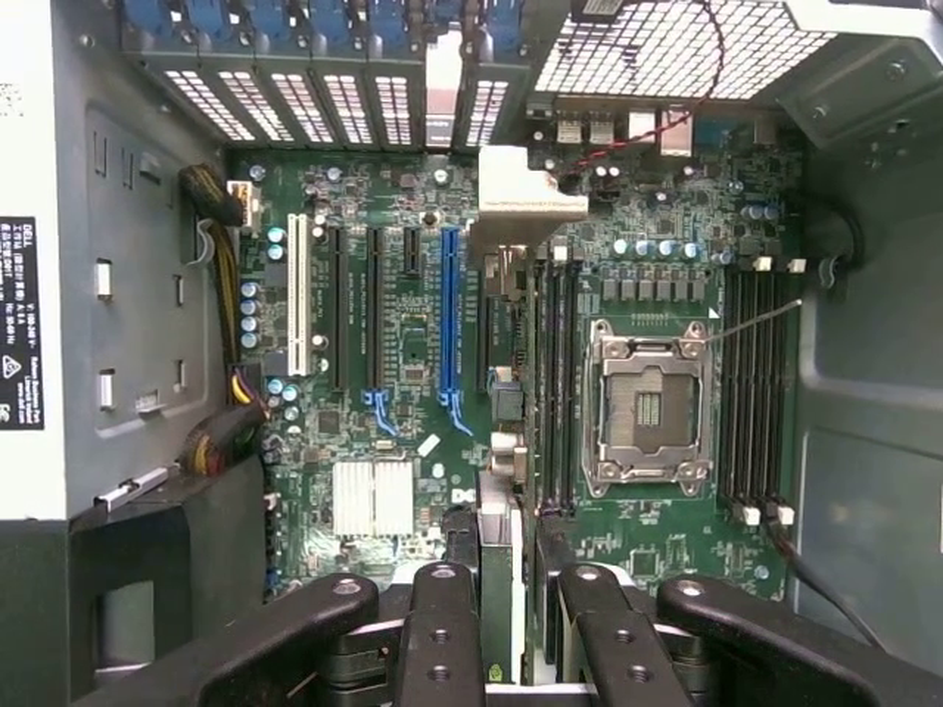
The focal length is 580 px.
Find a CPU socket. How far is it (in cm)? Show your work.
Pixel: (646, 386)
Endpoints: (646, 338), (646, 482)
Span in the image = 482 - 338 = 144 px
Physical span ≈ 8.3 cm
Distance = focal length × physical span / span in the image = 580 × 8.3 / 144 = 33.4 cm
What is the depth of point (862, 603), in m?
0.29
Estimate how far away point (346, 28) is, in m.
0.20
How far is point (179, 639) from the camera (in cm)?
20.4
